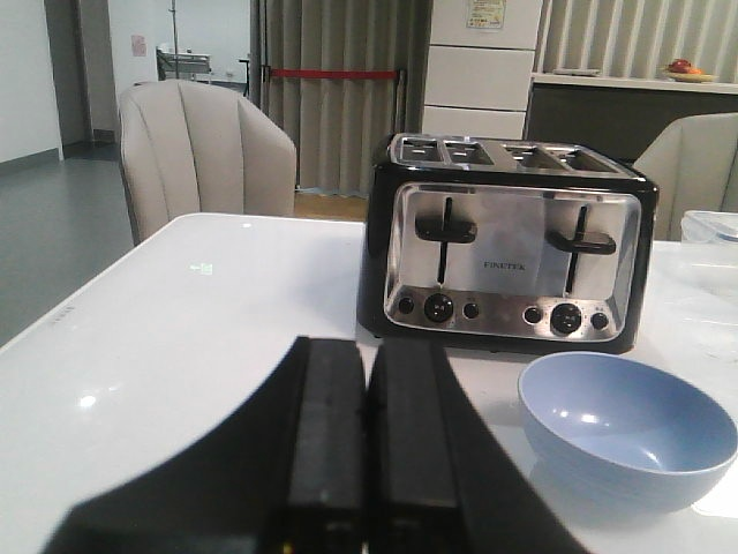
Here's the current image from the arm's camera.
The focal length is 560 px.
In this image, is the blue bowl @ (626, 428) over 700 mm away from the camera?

No.

